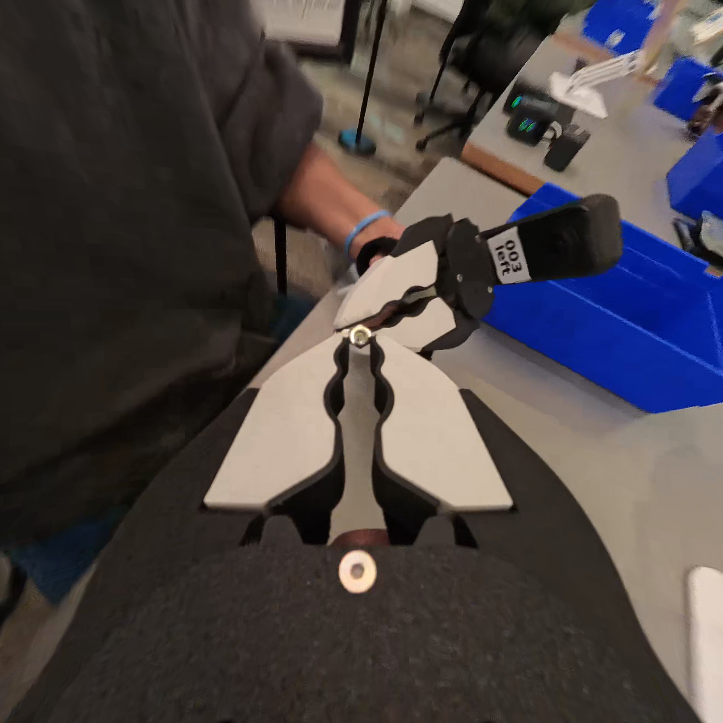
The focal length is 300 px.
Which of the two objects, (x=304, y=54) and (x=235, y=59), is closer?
(x=235, y=59)

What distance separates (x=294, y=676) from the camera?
3.9 centimetres

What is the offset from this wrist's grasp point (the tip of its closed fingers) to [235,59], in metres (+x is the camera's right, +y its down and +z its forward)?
(-0.115, -0.266, 0.133)

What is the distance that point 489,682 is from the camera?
3.9 cm

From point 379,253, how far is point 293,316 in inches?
12.00

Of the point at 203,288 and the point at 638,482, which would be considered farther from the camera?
the point at 638,482

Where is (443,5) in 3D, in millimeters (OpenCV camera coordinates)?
(970, -4235, 3608)

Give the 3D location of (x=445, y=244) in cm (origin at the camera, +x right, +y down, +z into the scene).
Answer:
(5.9, -8.1, 21.2)

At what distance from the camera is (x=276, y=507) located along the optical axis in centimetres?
6.3

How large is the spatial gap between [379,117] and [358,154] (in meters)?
0.58

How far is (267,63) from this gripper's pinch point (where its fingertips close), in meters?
0.36

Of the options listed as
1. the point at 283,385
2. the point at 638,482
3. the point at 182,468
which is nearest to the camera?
the point at 182,468

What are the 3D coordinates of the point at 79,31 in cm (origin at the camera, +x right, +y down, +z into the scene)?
(-17.7, -20.7, 19.1)

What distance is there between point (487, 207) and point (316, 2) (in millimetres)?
389

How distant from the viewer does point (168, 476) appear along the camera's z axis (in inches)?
2.68

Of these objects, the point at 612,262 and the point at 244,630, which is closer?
the point at 244,630

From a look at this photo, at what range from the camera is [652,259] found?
43.6 centimetres

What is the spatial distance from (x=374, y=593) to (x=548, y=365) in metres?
0.44

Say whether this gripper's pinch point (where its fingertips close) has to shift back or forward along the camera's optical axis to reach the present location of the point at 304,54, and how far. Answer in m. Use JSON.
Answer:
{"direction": "forward", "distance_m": 0.318}

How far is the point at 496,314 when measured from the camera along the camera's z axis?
0.39m

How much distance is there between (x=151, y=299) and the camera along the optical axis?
0.28 meters

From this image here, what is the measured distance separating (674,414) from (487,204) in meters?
0.44

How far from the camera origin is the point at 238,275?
0.36m

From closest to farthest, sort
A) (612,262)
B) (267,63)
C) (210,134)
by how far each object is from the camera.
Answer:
(612,262) → (210,134) → (267,63)

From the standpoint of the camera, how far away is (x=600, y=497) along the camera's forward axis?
1.090 feet

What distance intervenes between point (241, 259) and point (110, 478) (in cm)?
26.1

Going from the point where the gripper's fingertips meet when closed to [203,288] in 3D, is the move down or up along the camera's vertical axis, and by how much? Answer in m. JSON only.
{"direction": "up", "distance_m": 0.068}
